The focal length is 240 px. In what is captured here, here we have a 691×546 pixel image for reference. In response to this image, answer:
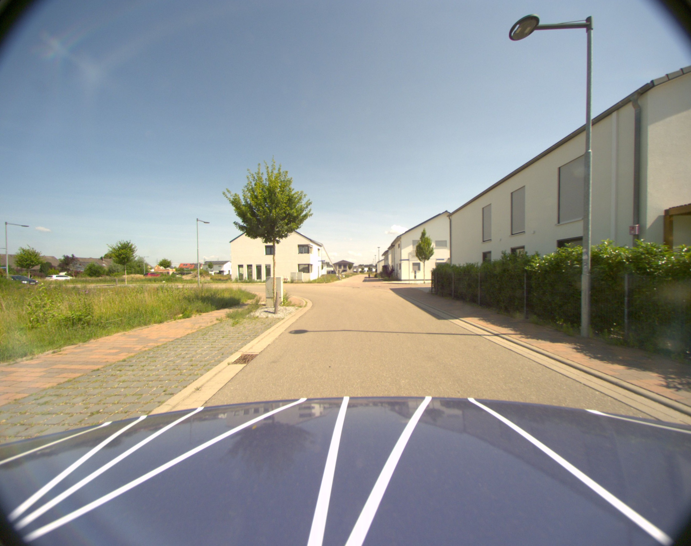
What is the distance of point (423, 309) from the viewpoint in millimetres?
10201

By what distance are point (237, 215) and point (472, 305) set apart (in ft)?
33.9

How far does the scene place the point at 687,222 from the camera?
6.06 meters

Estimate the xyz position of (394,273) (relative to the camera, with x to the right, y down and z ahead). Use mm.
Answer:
(7926, -305, 40058)

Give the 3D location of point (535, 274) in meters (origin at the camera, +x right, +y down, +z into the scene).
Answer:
(5.14, -0.04, 6.62)

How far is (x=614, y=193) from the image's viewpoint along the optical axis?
685 centimetres

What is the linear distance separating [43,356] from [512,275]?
1166 centimetres

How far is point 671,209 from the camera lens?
6.09 meters

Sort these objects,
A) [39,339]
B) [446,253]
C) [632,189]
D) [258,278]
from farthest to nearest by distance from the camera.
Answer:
[258,278]
[446,253]
[632,189]
[39,339]

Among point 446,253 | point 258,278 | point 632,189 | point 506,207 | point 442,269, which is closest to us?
point 632,189

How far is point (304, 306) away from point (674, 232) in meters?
12.6

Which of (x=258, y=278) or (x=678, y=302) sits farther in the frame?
(x=258, y=278)

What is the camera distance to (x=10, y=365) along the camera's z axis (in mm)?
4250

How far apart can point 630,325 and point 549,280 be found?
6.32 feet

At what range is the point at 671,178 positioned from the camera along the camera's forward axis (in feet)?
19.9

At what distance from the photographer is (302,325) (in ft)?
26.5

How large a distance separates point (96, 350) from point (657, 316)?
1079cm

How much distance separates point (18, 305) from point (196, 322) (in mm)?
11025

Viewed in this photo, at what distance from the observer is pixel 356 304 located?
12.6 meters

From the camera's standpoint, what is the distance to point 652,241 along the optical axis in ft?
20.1

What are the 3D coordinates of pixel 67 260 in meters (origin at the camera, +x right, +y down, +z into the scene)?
(-91.39, -4.85, 79.37)

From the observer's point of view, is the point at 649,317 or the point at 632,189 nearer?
the point at 649,317

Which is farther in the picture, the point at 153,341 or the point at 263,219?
the point at 263,219
